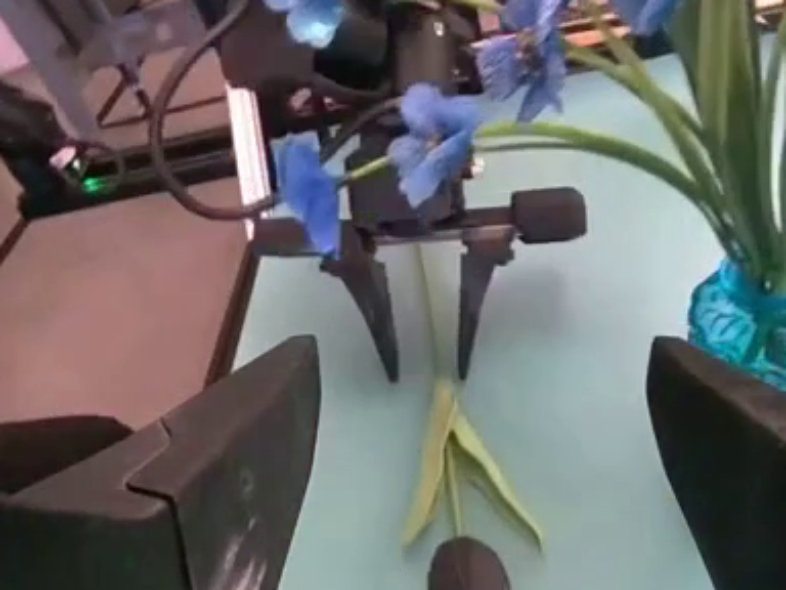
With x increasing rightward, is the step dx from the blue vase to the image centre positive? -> no
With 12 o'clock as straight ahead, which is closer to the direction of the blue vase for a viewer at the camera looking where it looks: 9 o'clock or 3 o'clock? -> 3 o'clock
